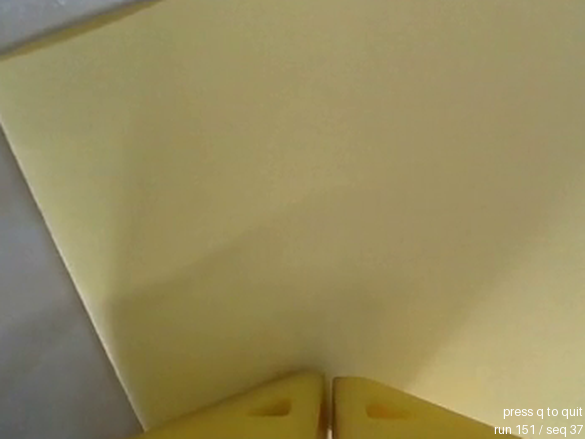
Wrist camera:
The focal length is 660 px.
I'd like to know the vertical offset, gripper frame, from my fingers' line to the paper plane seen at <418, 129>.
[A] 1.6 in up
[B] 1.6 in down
A
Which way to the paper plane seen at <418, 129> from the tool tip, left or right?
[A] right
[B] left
A
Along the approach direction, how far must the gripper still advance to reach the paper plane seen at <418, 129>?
0.3 in
